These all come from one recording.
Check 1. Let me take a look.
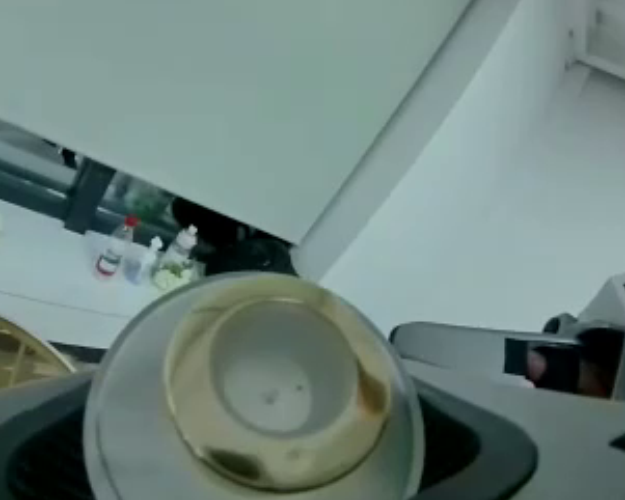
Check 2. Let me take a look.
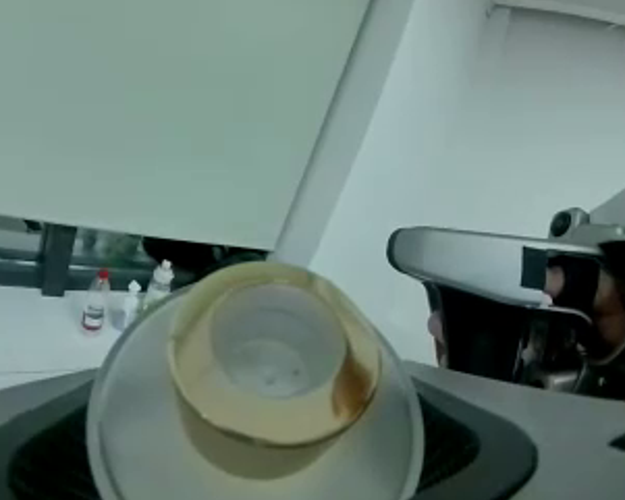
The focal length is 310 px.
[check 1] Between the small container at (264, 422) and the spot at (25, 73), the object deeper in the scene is the spot at (25, 73).
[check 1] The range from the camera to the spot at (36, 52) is 0.481 m.
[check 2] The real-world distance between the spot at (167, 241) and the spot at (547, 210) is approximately 2.305 m.
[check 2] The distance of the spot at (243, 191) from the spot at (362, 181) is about 0.549 m.
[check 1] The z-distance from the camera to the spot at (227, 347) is 0.082 m.
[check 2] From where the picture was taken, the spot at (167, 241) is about 1.397 m away.
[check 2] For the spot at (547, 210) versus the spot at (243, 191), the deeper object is the spot at (547, 210).
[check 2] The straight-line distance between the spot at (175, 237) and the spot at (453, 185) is 1.898 m.
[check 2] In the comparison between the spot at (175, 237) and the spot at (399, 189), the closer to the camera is the spot at (175, 237).
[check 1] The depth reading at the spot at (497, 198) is 2.080 m.
